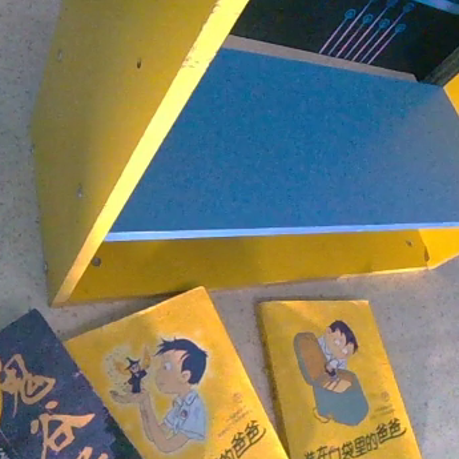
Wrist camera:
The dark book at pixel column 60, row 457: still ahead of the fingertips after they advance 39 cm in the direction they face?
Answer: no
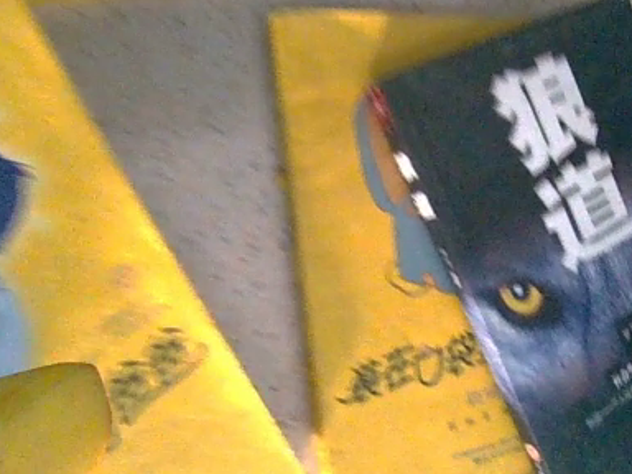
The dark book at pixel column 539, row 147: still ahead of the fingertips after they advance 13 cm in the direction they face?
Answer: yes
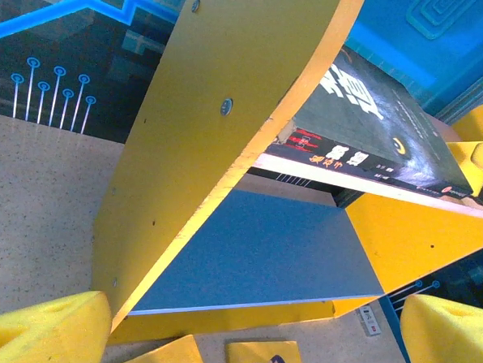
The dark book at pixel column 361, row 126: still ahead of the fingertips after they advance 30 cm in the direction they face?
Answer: no
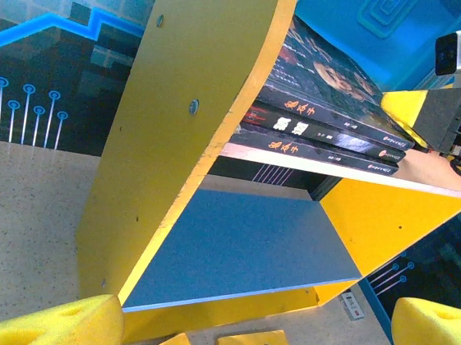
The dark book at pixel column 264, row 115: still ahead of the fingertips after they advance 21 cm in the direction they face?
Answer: no
